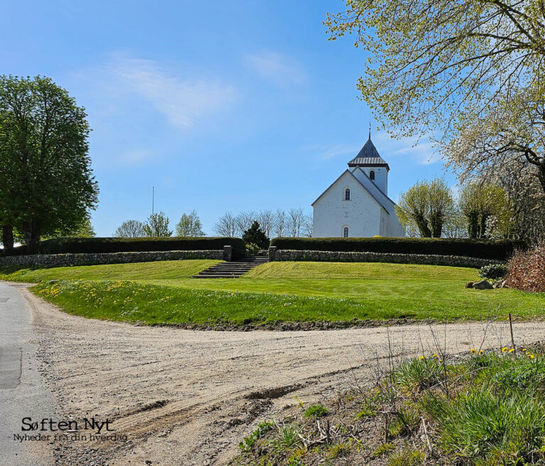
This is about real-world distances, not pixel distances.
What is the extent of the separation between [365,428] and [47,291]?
1891cm

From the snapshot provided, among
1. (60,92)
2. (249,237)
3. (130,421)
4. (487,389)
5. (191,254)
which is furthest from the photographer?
(249,237)

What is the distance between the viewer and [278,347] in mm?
7668

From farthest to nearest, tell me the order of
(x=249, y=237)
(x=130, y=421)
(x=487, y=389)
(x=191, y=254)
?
(x=249, y=237), (x=191, y=254), (x=130, y=421), (x=487, y=389)

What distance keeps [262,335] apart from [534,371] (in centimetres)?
617

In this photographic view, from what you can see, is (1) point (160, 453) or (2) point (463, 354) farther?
(2) point (463, 354)

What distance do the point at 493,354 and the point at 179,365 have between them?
452 centimetres

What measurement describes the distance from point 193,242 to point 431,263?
1966 centimetres

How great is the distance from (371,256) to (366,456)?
29.6 metres

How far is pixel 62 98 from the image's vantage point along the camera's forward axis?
4053cm

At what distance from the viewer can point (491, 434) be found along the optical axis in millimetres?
2971

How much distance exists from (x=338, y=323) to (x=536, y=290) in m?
9.86

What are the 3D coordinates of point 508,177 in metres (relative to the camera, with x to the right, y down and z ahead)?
(12.57, -2.95, 22.16)

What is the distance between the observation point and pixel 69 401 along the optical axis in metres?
5.12

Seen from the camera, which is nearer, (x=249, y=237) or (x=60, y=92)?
(x=60, y=92)

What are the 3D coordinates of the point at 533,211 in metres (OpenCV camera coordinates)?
(16.74, -1.41, 26.70)

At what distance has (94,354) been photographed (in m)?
7.67

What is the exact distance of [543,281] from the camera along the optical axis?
1568 centimetres

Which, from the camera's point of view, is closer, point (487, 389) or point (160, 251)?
point (487, 389)

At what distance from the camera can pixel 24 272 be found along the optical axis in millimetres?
33219

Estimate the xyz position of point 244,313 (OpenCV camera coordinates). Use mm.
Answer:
(-774, 2235, 11492)

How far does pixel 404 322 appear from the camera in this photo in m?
10.0

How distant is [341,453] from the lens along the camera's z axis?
133 inches
